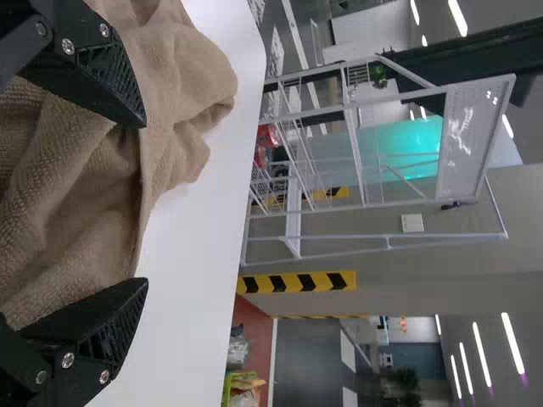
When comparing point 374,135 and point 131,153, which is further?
point 374,135

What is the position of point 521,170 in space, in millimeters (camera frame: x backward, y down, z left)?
(-2002, -186, -1488)

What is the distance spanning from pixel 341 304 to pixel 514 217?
1.186 m

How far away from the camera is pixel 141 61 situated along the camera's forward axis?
0.248 m

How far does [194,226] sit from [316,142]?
2.320m

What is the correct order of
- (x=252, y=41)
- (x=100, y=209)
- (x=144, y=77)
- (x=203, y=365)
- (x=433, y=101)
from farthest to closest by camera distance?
(x=433, y=101), (x=252, y=41), (x=203, y=365), (x=144, y=77), (x=100, y=209)

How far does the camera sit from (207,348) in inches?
14.09

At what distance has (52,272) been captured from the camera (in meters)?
0.153

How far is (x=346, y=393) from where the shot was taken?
576.1 cm

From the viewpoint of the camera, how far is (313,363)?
3.929m

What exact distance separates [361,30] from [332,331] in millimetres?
8729

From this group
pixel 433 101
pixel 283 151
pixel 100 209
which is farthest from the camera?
pixel 283 151

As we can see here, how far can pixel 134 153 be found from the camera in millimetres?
213

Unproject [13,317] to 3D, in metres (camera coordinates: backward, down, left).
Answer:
(-0.138, 0.049, 0.110)

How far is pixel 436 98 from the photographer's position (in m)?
1.821

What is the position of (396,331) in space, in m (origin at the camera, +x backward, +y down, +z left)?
(-10.928, 4.278, -3.987)

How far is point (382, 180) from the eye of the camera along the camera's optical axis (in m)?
2.256

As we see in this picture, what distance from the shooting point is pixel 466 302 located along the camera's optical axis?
84.37 inches

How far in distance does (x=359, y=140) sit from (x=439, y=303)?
4.092 ft

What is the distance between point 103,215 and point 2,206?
5.3 centimetres

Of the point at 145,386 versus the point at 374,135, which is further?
the point at 374,135

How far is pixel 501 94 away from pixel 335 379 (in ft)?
16.366
